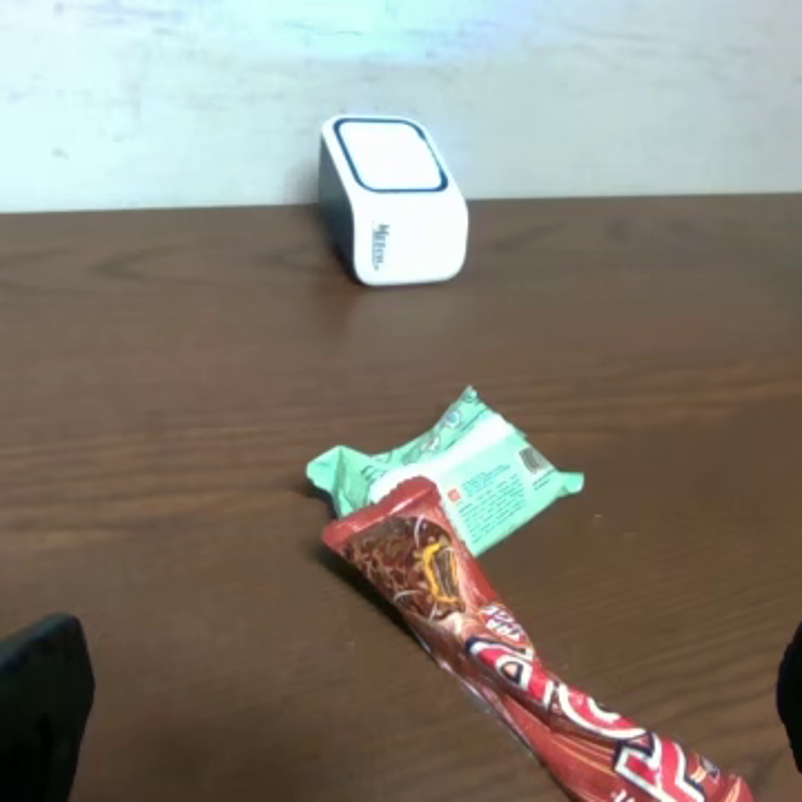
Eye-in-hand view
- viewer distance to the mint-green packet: 33.9 cm
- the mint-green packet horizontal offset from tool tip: 3.1 cm right
